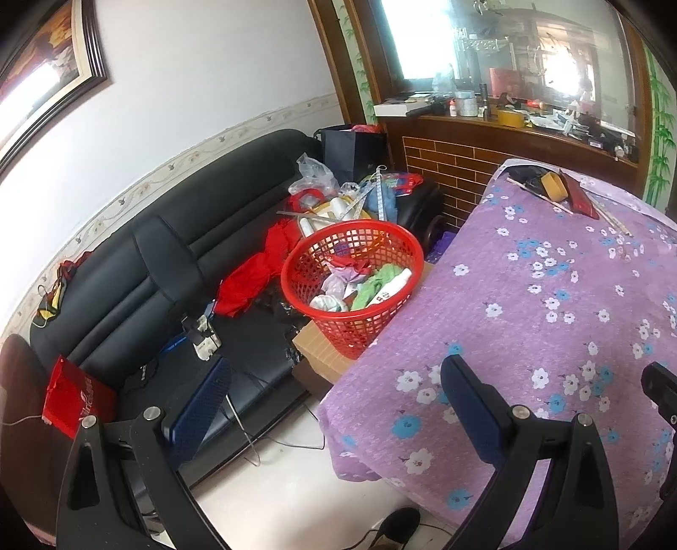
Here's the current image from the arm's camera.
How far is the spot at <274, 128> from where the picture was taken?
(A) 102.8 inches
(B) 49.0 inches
(B)
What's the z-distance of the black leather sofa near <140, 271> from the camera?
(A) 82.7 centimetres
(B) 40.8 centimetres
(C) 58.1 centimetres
(A)
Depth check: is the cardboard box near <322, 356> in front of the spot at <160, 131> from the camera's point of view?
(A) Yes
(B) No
(A)
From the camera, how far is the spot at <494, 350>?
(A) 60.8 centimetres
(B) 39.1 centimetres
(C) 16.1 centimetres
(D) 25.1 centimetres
(D)
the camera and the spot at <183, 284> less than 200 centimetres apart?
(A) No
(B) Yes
(B)
